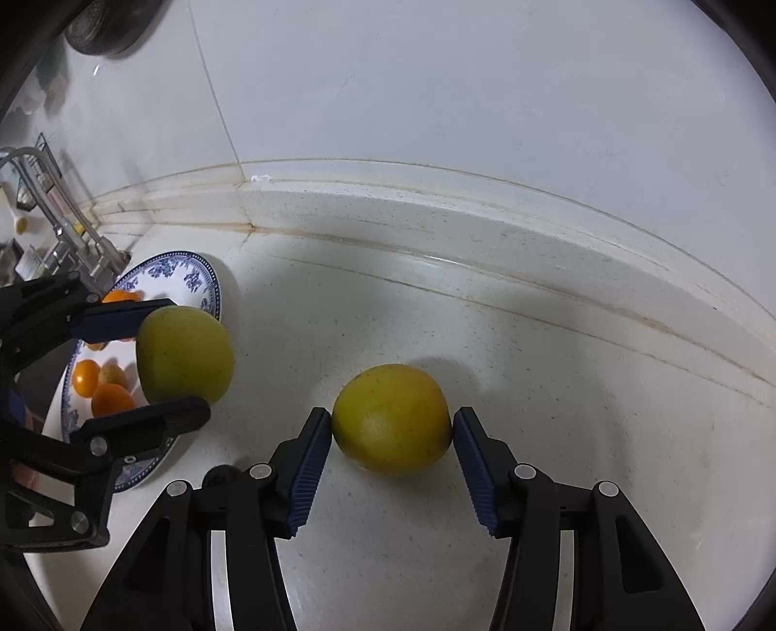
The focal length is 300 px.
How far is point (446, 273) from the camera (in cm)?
19.5
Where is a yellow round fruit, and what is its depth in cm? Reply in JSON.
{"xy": [390, 422], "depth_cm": 10.2}
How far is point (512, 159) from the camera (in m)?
0.13
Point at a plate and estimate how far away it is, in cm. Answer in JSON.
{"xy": [193, 271], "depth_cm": 20.2}
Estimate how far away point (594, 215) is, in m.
0.14
